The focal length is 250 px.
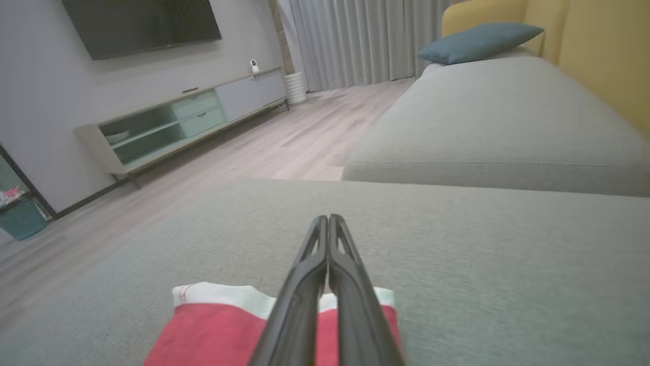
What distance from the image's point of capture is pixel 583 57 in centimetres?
75.5

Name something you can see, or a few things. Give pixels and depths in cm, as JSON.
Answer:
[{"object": "red cloth", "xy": [213, 330], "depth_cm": 15.3}]

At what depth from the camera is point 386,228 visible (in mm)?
270

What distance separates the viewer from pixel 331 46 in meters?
3.516

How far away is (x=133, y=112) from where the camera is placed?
169.4 centimetres

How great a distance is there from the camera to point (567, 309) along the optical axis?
15.5 cm

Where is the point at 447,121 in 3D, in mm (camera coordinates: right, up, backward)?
(269, 180, -550)

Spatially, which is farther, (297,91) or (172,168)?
(297,91)

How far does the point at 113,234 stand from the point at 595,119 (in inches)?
71.77

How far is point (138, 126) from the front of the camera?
178.5 centimetres

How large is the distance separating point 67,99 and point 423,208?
7.804ft

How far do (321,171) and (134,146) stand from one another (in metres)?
1.442

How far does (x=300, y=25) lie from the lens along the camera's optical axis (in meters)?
3.542

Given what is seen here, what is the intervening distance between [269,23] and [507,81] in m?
3.249

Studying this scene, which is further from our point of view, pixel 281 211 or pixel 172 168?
pixel 172 168

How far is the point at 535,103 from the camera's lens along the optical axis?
1.768 ft

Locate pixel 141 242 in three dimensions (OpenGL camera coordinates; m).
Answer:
(-0.290, -0.062, -0.390)

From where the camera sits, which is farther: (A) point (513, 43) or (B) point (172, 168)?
(B) point (172, 168)
